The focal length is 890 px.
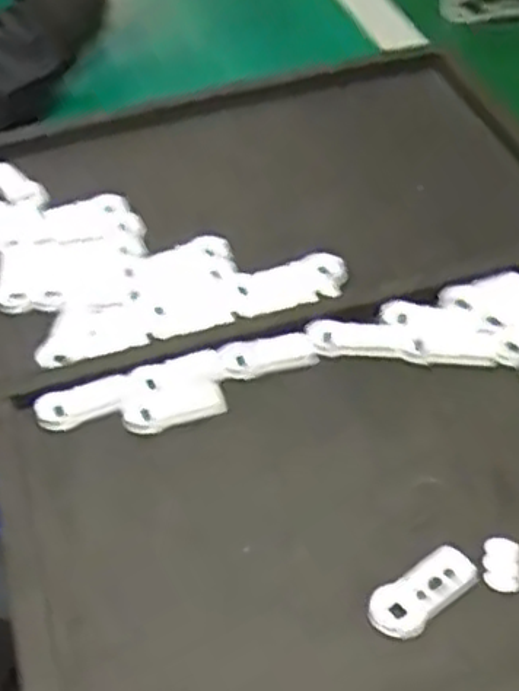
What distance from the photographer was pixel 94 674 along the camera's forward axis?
0.411 metres

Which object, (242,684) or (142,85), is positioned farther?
(142,85)

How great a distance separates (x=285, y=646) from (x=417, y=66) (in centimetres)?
50.8

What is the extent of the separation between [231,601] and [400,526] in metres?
0.095

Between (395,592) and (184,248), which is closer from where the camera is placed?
(395,592)

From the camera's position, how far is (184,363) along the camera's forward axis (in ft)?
1.775

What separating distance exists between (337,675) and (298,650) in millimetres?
23

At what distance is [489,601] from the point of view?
0.428 metres

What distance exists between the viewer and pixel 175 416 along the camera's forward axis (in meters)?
0.519

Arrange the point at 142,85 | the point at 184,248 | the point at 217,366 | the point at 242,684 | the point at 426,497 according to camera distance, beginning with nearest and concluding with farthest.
the point at 242,684
the point at 426,497
the point at 217,366
the point at 184,248
the point at 142,85

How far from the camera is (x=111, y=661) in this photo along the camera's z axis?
0.418 meters

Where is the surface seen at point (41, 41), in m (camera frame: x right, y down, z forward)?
(-0.168, -0.232, 0.718)

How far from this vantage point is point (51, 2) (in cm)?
70.1

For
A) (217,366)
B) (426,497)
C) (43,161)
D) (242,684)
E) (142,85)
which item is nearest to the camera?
(242,684)

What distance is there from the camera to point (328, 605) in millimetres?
431

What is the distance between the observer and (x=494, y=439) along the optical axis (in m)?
0.504

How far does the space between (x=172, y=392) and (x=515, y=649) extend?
24.0cm

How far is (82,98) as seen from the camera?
77.9 cm

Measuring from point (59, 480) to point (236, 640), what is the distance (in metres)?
0.140

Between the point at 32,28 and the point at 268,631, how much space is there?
499 mm

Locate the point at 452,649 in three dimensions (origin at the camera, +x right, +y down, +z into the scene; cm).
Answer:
(9.1, 14.3, 40.8)

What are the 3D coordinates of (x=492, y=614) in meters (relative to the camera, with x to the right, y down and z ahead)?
(0.113, 0.131, 0.423)

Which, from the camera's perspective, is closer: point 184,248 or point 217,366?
point 217,366
